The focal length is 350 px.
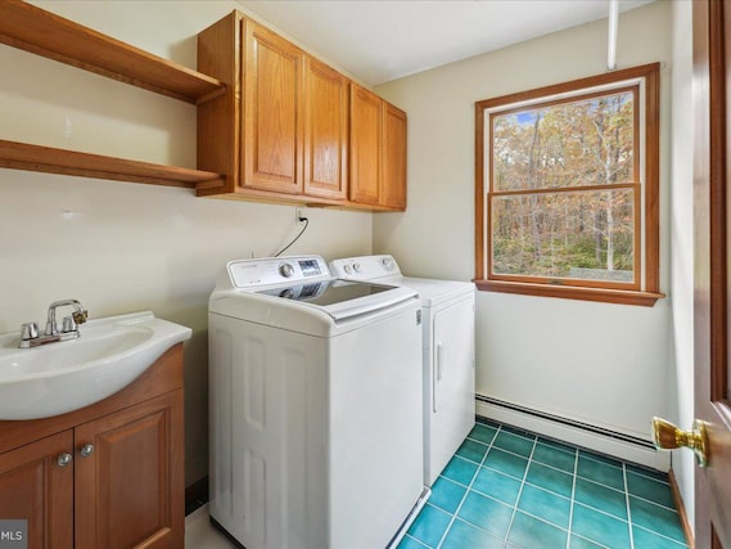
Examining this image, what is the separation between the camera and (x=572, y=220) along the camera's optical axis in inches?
90.7

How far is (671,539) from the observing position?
5.34ft

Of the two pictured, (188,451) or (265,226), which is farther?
(265,226)

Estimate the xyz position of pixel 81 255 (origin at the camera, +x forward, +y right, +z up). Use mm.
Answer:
(1359, -1145, 78)

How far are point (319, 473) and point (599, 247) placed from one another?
6.81 feet

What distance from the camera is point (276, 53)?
168 cm

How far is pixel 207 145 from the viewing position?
5.45 ft

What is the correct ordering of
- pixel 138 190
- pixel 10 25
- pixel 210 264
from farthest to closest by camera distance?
pixel 210 264, pixel 138 190, pixel 10 25

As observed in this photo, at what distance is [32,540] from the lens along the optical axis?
3.21 feet

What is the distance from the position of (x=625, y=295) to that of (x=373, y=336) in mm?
1631

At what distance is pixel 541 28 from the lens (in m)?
2.21

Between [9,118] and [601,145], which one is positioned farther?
[601,145]

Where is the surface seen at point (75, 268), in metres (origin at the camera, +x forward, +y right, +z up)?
(1.34, -1.16, 0.03)

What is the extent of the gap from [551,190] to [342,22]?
1.67 m

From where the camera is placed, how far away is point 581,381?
229cm

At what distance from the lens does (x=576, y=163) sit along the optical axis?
7.46 ft

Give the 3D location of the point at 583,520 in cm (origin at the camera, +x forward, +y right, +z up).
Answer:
(173, 104, -117)

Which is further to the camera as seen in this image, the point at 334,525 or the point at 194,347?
the point at 194,347

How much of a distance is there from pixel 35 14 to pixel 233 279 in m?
1.07

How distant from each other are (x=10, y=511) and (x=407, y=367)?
1.39 metres

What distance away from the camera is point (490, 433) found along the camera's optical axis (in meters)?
2.45

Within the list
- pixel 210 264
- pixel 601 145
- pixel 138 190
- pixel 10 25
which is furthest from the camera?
pixel 601 145

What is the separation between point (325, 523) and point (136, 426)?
75 centimetres
